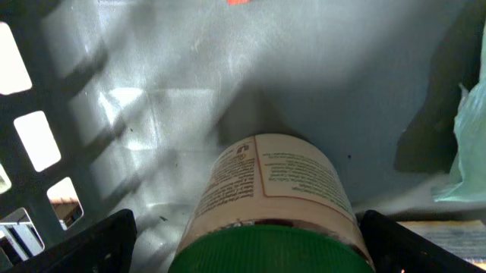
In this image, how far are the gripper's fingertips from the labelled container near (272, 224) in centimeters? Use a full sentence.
The distance separating the labelled container from the fingertips is 3.4 cm.
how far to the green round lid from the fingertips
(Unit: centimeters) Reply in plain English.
Straight-line range from the fingertips to the green round lid: 3.8 cm.
